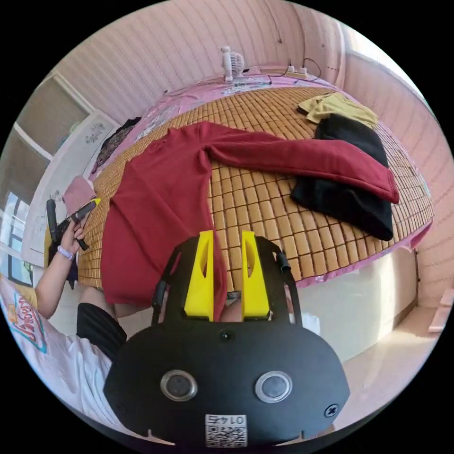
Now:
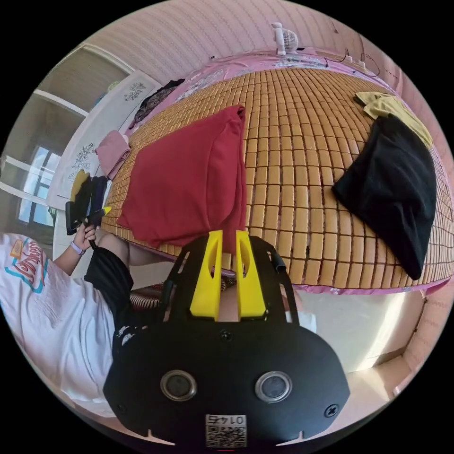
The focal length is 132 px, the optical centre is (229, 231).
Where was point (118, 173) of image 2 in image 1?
[88, 221]
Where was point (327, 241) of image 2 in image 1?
[298, 240]
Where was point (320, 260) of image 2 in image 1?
[297, 258]
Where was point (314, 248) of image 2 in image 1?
[288, 249]
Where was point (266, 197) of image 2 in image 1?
[237, 218]
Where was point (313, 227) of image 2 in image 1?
[282, 232]
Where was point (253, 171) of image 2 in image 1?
[220, 199]
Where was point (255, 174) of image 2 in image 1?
[223, 201]
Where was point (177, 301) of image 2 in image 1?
on the gripper
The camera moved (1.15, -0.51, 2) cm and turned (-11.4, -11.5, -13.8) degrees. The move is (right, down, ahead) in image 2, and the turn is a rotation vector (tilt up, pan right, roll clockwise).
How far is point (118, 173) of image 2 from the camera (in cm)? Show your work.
Same point in image 1: (88, 221)
Lens distortion: too large to triangulate
Depth ~ 55.3 cm
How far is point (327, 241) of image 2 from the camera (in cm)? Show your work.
Same point in image 1: (298, 240)
Lens distortion: too large to triangulate
Depth ~ 14.8 cm
